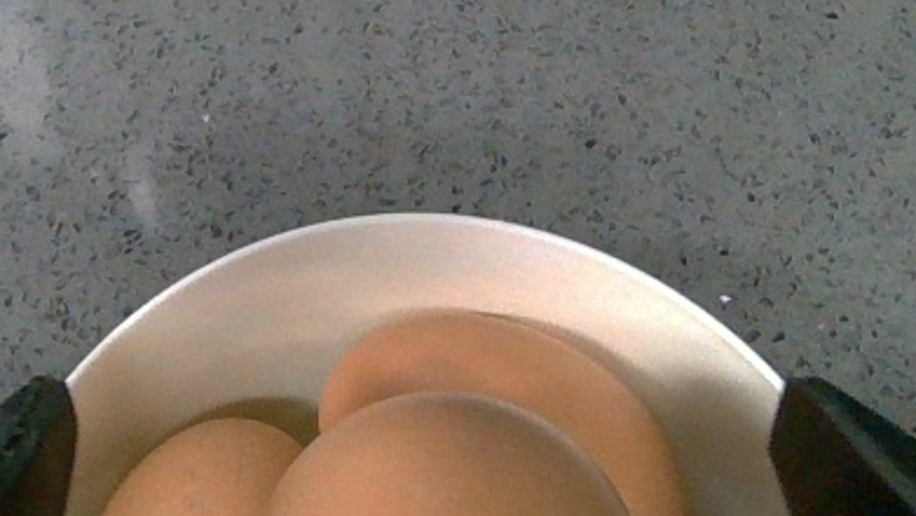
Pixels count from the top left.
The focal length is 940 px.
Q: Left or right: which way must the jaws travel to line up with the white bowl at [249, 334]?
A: left
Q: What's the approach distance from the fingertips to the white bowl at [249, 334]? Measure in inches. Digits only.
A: 1.4
